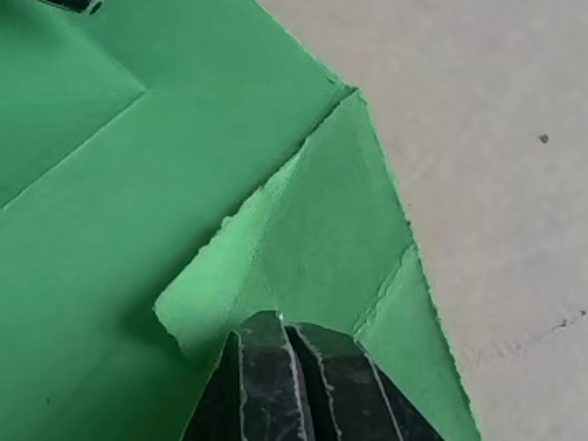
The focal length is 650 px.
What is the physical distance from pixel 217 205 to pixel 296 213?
0.049 ft

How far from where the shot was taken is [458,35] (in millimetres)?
159

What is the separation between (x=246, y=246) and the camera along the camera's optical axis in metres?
0.117

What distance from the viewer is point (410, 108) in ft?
0.469

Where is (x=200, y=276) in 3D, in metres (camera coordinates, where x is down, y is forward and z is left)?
(0.010, 0.112, 0.016)

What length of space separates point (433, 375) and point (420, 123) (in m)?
0.057

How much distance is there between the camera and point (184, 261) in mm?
114

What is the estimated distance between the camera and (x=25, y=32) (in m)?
0.138

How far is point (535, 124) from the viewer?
14.5 cm

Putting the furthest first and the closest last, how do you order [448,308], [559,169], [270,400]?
[559,169], [448,308], [270,400]

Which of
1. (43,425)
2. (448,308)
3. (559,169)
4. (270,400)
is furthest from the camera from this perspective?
(559,169)

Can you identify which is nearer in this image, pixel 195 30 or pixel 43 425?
pixel 43 425

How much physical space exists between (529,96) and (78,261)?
104mm

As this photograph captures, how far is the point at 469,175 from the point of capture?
0.439 feet

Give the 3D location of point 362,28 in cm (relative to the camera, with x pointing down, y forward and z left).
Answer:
(-4.5, 15.7, -1.6)

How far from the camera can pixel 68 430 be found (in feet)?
0.305

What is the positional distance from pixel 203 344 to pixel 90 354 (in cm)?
1.8

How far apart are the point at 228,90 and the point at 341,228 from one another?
4.1cm

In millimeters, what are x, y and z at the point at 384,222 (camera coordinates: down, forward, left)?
(1, 123, -17)

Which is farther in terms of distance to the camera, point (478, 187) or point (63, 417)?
point (478, 187)

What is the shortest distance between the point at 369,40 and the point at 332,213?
5.3 centimetres

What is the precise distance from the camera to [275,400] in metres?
0.068

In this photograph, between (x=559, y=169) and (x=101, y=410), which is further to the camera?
(x=559, y=169)
